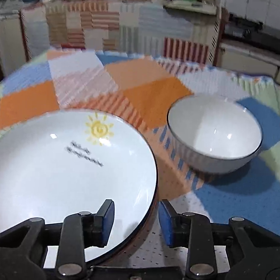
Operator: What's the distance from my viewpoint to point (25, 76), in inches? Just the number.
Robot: 19.2
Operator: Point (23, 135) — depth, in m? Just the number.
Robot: 0.267
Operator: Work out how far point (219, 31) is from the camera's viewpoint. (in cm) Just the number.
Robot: 103.4
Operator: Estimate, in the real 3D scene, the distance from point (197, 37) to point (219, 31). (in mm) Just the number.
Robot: 123
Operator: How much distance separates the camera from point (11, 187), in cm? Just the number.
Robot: 23.3
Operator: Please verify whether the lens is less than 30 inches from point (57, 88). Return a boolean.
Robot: True
